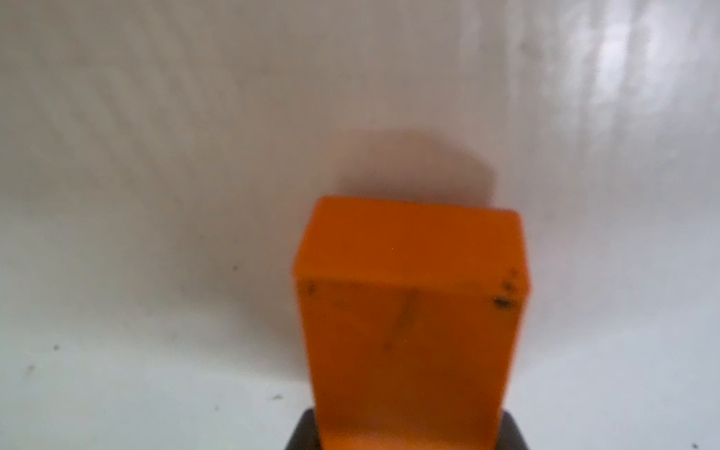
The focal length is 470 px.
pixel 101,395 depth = 11.9 cm
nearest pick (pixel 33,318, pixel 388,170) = pixel 388,170
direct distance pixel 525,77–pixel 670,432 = 10.4 cm
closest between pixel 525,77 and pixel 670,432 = pixel 525,77
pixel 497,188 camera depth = 6.5 cm
